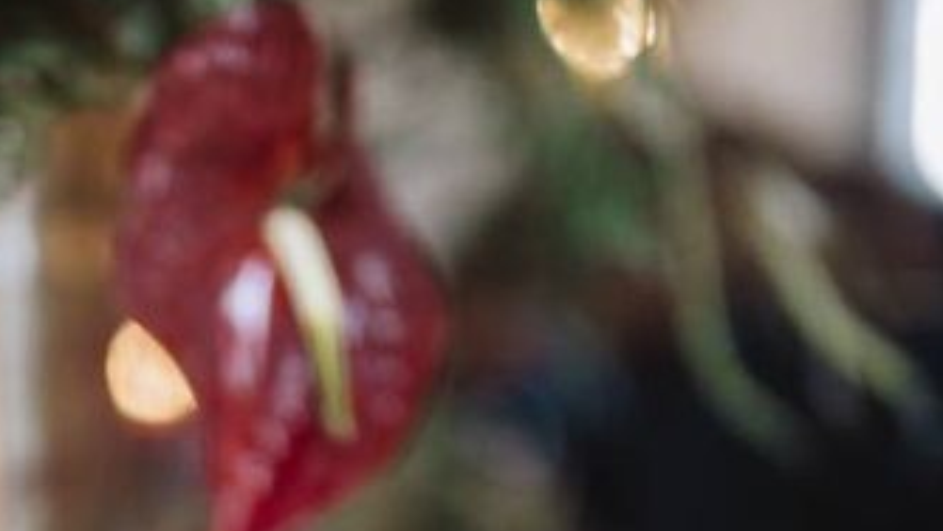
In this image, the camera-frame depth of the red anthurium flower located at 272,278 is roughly 1.34 meters.
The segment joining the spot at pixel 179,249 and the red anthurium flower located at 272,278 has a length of 0.03 meters.
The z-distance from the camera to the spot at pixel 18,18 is 1.40 meters.
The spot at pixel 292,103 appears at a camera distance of 1.35 meters.
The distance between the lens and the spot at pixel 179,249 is 1.34 meters.
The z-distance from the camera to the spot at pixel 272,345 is 1.34 meters.
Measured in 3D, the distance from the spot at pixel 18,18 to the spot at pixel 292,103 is 0.10 meters.
